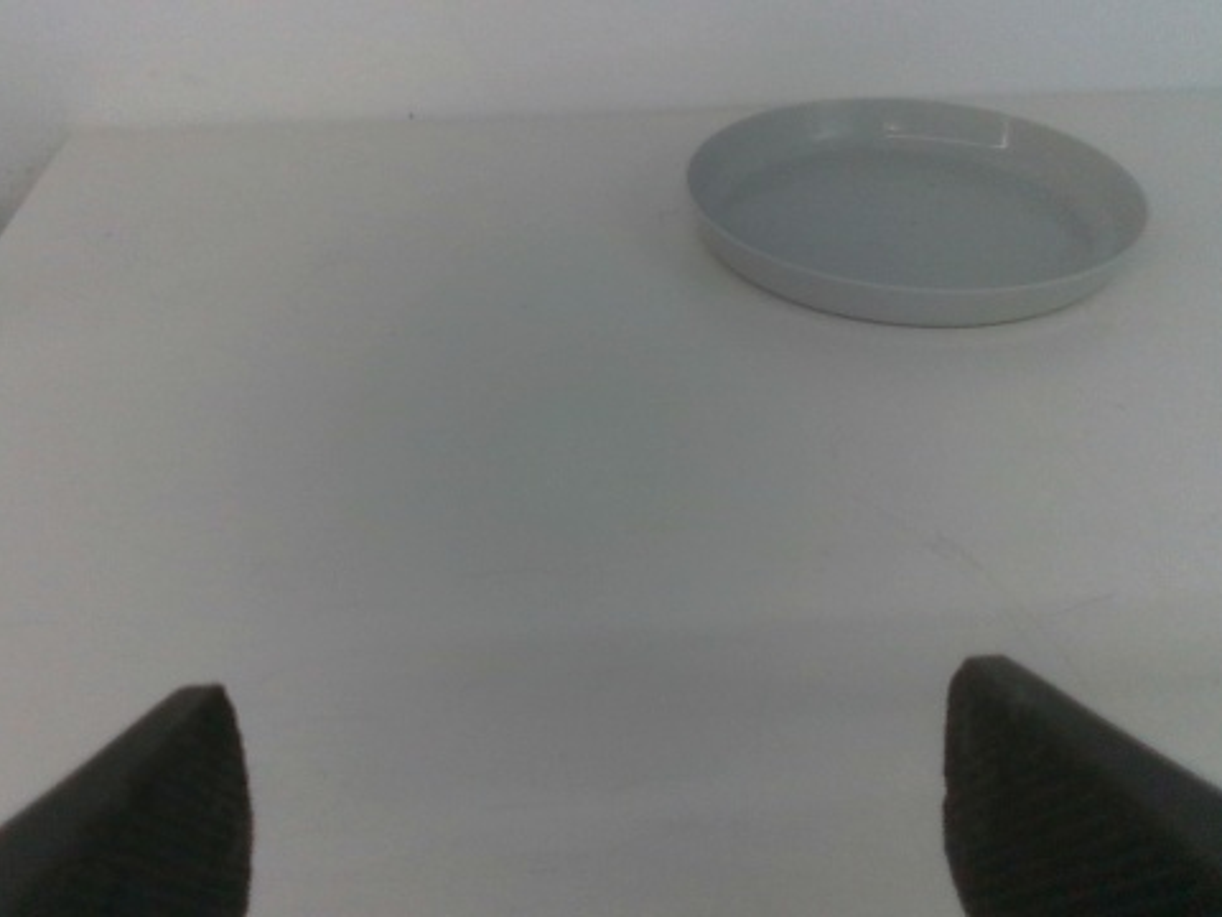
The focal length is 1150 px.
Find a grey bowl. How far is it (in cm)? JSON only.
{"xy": [910, 212], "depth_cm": 49.6}
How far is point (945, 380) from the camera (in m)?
0.397
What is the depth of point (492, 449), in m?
0.370
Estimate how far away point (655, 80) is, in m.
0.597
